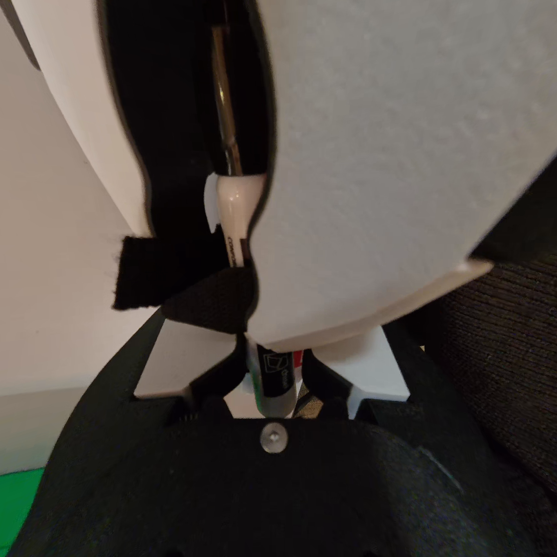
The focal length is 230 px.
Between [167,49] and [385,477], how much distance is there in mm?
83

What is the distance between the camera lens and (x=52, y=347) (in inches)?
6.15

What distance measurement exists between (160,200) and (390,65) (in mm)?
46

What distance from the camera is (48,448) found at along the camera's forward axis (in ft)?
0.635

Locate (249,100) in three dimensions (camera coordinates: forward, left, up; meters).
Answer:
(0.046, 0.006, 0.035)

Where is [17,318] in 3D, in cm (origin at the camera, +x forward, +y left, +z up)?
(14.3, 16.0, -2.5)

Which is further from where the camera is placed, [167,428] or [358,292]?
[167,428]

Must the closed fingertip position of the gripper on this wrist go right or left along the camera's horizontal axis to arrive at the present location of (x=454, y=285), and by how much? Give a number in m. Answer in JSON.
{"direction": "right", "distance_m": 0.025}

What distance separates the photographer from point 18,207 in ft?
0.393

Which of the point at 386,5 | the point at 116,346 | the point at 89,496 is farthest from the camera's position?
the point at 116,346

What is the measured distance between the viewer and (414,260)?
0.025m

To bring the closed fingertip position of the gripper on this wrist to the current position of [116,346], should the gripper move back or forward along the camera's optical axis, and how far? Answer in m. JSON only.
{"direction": "forward", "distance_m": 0.023}

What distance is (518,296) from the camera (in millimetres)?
153

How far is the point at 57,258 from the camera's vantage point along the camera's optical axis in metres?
0.134

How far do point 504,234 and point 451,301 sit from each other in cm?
19.3

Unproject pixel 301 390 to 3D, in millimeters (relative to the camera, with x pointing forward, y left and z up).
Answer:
(223, -22, -107)

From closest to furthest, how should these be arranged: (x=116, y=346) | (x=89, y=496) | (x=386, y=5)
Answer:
(x=386, y=5) → (x=89, y=496) → (x=116, y=346)

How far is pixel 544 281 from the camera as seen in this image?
0.145 meters

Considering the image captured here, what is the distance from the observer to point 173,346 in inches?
2.96

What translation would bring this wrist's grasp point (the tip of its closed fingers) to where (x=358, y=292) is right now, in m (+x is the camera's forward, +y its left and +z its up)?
(-0.113, -0.012, -0.011)

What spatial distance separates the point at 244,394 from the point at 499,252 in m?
0.233

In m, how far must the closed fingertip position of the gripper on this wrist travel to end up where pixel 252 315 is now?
0.097

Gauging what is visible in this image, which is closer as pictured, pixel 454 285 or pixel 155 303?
pixel 454 285

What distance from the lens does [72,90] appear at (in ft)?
0.132

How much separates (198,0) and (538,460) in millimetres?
281

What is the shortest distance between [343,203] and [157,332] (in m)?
0.077
